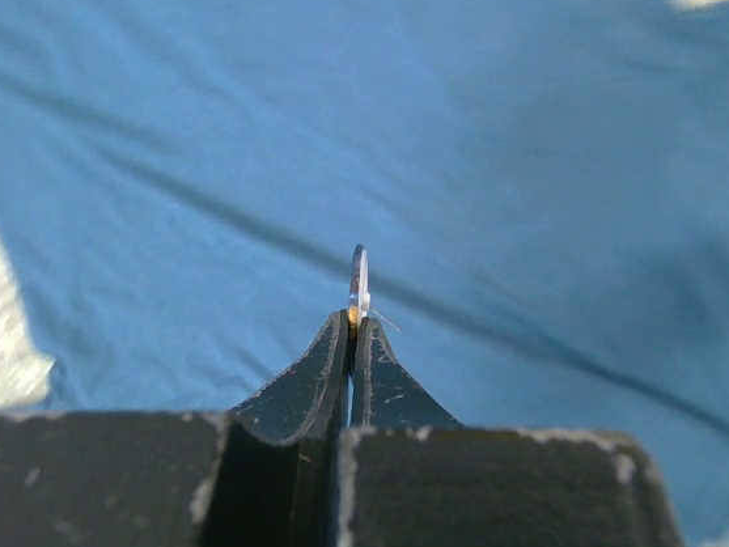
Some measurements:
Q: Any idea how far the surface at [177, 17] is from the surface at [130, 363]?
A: approximately 242 mm
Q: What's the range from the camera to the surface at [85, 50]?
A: approximately 370 mm
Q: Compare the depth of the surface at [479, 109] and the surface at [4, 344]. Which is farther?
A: the surface at [4, 344]
